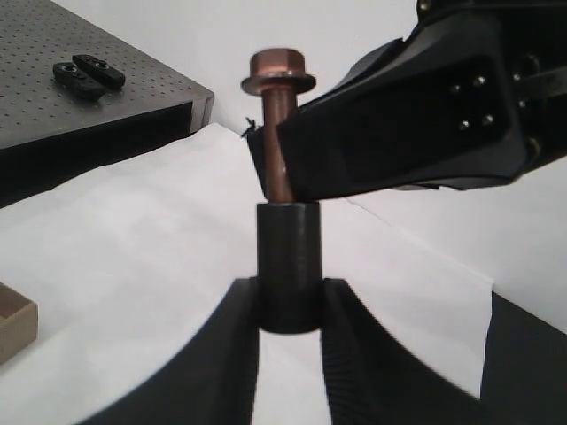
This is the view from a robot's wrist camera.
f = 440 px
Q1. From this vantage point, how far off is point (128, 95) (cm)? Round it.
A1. 78

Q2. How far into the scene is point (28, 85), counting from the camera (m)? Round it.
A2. 0.70

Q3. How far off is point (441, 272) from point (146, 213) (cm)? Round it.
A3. 48

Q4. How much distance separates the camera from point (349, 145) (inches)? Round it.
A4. 5

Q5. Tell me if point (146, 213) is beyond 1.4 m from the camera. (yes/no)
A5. no

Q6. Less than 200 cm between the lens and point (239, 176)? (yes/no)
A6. yes

